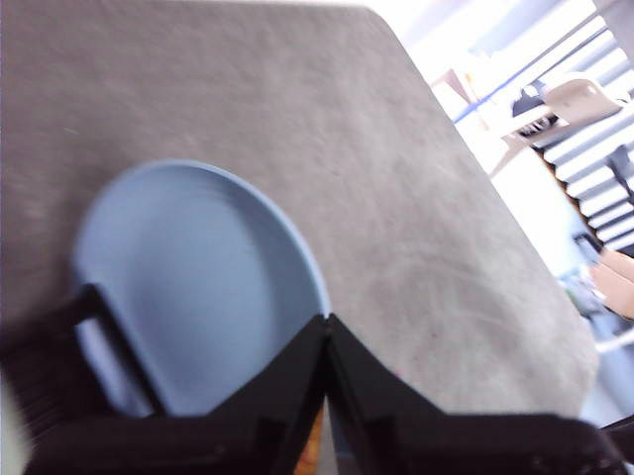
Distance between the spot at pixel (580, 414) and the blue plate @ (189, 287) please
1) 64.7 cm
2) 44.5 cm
1
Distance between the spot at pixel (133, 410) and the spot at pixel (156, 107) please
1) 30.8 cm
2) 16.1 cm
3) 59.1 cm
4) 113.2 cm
1
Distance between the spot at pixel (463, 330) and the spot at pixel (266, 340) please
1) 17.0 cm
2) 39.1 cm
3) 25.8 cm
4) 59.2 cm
2
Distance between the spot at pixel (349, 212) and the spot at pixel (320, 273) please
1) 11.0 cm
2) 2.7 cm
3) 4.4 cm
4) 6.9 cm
1
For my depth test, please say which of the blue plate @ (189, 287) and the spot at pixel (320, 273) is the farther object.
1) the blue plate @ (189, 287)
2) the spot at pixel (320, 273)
2
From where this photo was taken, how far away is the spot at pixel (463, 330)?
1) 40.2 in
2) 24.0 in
2
